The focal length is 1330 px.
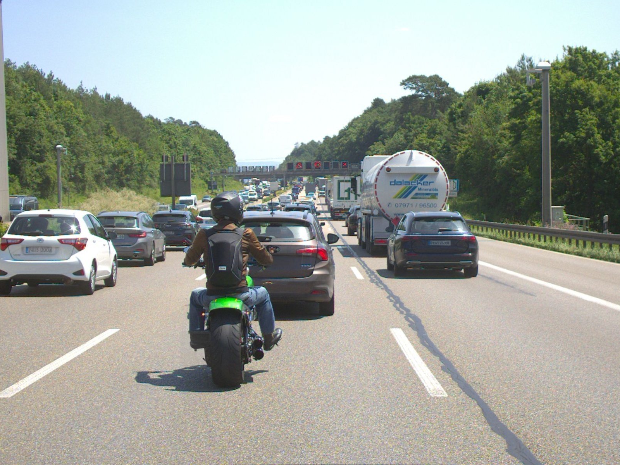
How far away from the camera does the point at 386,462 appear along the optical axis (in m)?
8.11

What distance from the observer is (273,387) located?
11297 millimetres

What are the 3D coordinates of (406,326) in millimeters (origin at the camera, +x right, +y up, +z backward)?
(1255, -1209, -17210)

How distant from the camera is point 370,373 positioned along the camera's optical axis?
483 inches

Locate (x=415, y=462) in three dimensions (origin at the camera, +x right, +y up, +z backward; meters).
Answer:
(0.63, -1.37, -7.95)

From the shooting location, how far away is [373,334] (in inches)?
632

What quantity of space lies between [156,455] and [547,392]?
4125 millimetres

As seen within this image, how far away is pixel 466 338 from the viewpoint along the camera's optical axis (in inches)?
617

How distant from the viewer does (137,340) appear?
604 inches

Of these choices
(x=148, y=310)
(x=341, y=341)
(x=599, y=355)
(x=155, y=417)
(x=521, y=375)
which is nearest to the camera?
(x=155, y=417)

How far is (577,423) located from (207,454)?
111 inches

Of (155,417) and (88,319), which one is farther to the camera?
(88,319)

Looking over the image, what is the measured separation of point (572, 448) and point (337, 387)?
312cm

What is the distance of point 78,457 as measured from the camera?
8185 mm

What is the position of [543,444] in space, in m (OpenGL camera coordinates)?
(1.52, -1.37, -8.62)

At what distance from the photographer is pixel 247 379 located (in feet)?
35.1

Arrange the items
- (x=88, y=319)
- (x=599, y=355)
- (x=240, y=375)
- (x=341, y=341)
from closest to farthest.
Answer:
(x=240, y=375), (x=599, y=355), (x=341, y=341), (x=88, y=319)

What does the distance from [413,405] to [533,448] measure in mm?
1920

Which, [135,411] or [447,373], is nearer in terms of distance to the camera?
[135,411]

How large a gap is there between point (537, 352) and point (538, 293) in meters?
9.70

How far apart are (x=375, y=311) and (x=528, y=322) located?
267 centimetres

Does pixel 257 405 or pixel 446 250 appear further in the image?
pixel 446 250

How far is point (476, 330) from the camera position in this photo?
54.6 ft
